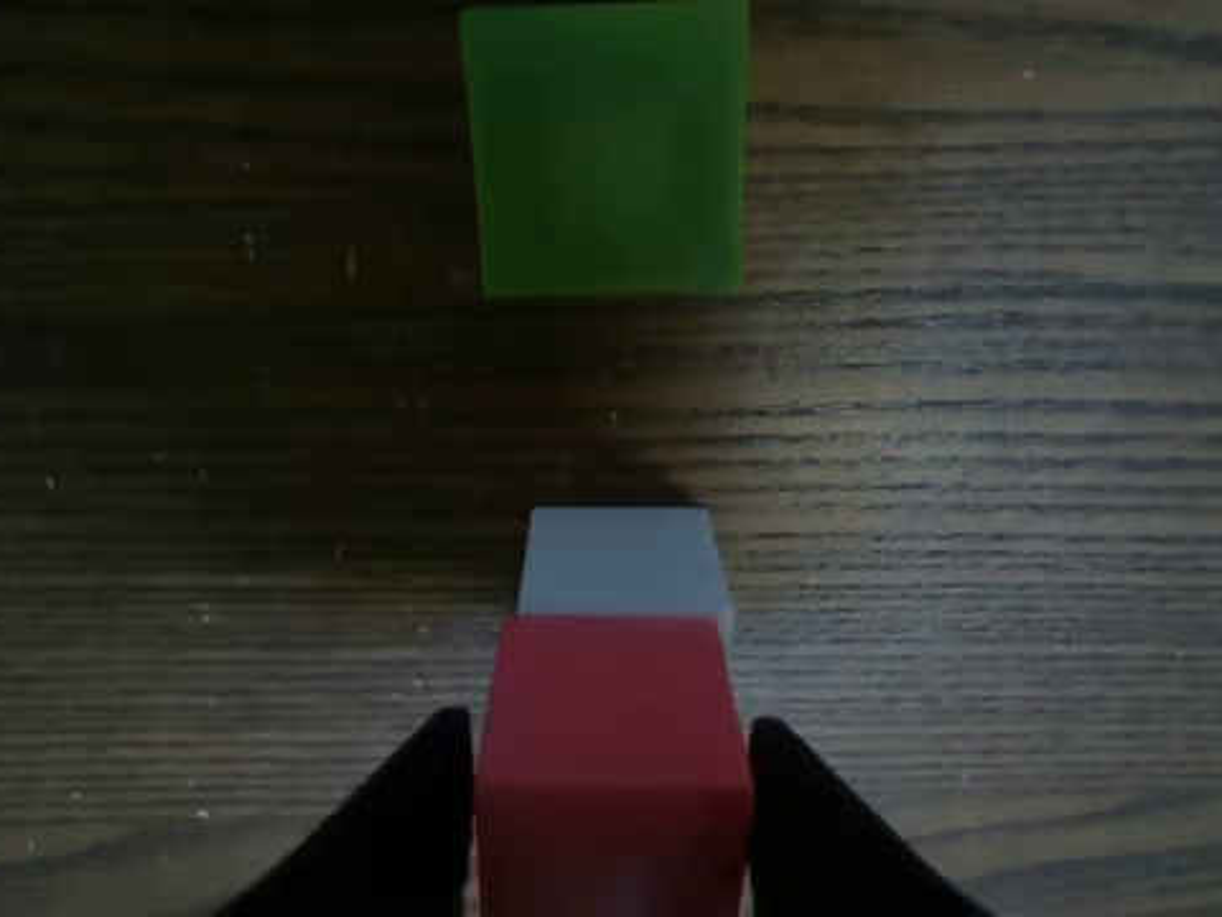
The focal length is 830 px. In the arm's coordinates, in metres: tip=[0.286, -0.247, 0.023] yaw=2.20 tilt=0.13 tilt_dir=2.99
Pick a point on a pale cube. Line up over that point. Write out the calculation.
Pale cube: at (619, 561)
Spot straight below the gripper: (594, 612)
Gap right in the picture ≈ 0.004 m
Gap up in the picture ≈ 0.017 m
Picture right, in the arm's axes = (cos(yaw), sin(yaw)) = (cos(2.20), sin(2.20)) = (-0.589, 0.808)
Picture up, in the arm's axes = (-sin(yaw), cos(yaw)) = (-0.808, -0.589)
Move = gap right * picture right + gap up * picture up = 0.004 * (-0.589, 0.808) + 0.017 * (-0.808, -0.589) = (-0.016, -0.007) m
Target = tip + move = (0.286, -0.247) + (-0.016, -0.007) = (0.270, -0.254) m
Distance to move = sqrt((-0.016)^2 + (-0.007)^2) = 0.017 m
Lined up already (within 0.02 m)? 0.017 < 0.02, so yes
